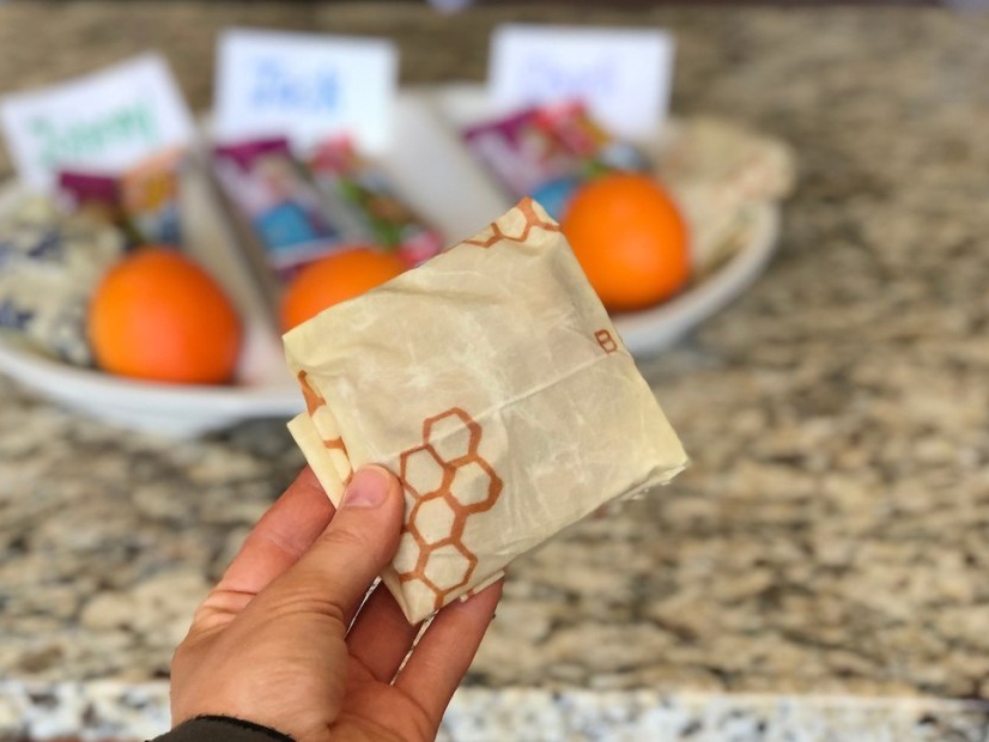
From the camera, how far is the folded wax wrap seen at (478, 405)? Use a full sentence.
Relative to the camera, the folded wax wrap seen at (478, 405) sits at a depth of 59.5 cm.

From the camera, how far is the orange fruit seen at (163, 321)? Use a full sentence.
Relative to the camera, the orange fruit seen at (163, 321) sits at a depth of 81.1 cm.

From the camera, how far is the white name card seen at (93, 122)? Use a full sentence.
Relative to the camera, the white name card seen at (93, 122) sits at a depth of 100.5 cm.

From the camera, how far is the surface at (922, 397)? Use a full sentence.
Relative to the camera, the surface at (922, 397) sits at a depth of 84.4 cm.

From the camera, how far is the surface at (158, 229)? Use a full sentence.
Relative to the camera, the surface at (158, 229) sits at a depth of 93.6 cm.

From the camera, how far is the surface at (95, 583)? Use a full sentence.
Relative to the camera, the surface at (95, 583) sits at a depth of 76.1 cm.

Estimate the true distance between the orange fruit seen at (163, 321) and the white name card seen at (93, 122). Reply in plain English.
Straight-line distance, the orange fruit seen at (163, 321) to the white name card seen at (93, 122): 23.1 cm.

Tell me the distance from the viewpoint to the surface at (337, 588). Use a full sentence.
In camera coordinates, the surface at (337, 588) has a depth of 58.5 cm.

